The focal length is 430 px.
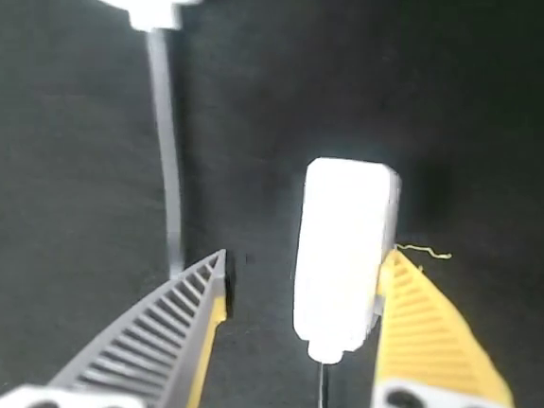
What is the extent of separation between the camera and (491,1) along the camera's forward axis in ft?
0.39

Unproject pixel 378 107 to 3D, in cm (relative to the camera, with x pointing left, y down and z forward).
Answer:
(-3.2, -2.9, 12.9)

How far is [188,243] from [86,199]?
0.04 metres

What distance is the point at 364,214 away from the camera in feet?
0.38

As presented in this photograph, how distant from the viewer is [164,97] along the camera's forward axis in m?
0.14

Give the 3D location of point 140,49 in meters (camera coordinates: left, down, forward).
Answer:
(0.044, -0.051, 0.142)

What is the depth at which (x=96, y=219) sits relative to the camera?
0.520 ft

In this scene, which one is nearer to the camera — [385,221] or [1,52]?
[385,221]

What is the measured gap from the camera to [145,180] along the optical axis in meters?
0.15

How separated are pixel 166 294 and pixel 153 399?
0.03m

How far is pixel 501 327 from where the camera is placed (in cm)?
13.3

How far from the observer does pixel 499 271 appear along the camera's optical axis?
0.13 metres

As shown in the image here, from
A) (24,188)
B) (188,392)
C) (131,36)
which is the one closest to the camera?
(188,392)

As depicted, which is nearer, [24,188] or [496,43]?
[496,43]

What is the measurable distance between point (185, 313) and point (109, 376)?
2.3 cm

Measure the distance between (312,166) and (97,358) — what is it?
0.07 m

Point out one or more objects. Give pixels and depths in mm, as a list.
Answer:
- white block (346, 246): 120 mm

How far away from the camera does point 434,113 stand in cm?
12.6
